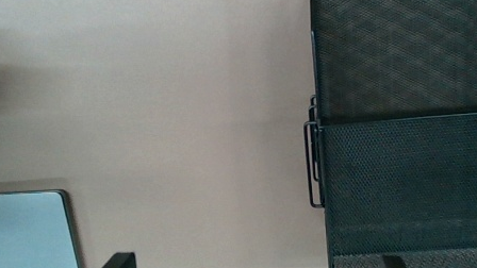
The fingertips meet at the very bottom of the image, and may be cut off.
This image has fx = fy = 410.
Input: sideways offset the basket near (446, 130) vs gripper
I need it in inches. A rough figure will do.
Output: 9 to the right
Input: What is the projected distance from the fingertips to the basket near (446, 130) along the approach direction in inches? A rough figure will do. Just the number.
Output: 14
